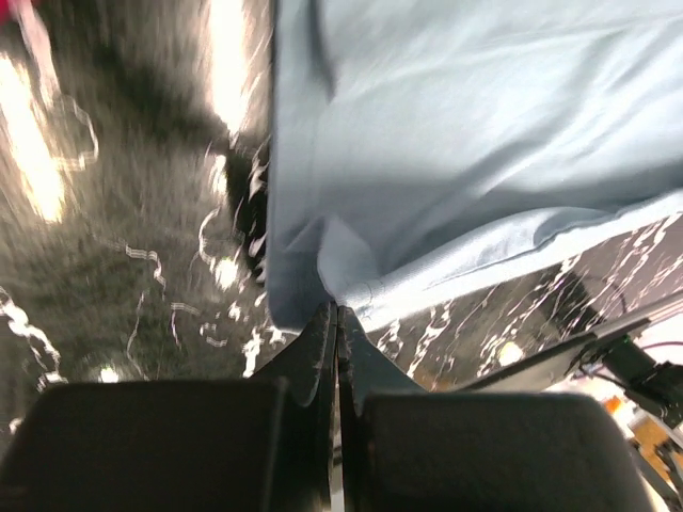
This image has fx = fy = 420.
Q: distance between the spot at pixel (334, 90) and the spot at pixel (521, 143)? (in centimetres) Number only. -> 13.4
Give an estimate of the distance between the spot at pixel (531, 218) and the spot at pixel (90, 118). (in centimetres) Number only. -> 25.2
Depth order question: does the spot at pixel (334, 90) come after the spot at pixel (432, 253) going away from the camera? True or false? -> false
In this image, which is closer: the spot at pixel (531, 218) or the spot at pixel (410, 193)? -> spot at pixel (410, 193)
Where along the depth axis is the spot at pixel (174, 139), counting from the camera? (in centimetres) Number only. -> 15.0
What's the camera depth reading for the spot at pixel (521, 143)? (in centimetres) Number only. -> 24.4
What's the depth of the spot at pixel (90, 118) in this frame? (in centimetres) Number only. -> 13.3
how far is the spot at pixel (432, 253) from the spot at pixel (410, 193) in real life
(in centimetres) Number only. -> 4.3
